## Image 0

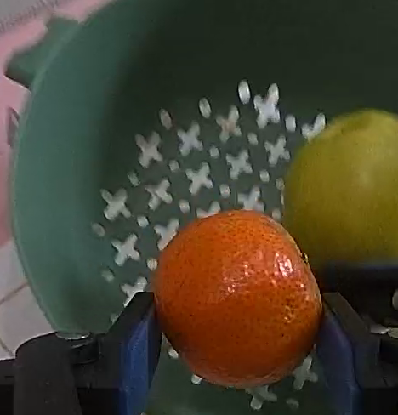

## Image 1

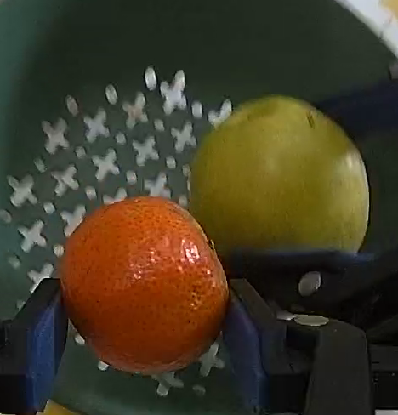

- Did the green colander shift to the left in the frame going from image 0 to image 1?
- yes
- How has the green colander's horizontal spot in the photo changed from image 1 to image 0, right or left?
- right
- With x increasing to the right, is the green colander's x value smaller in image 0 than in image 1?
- no
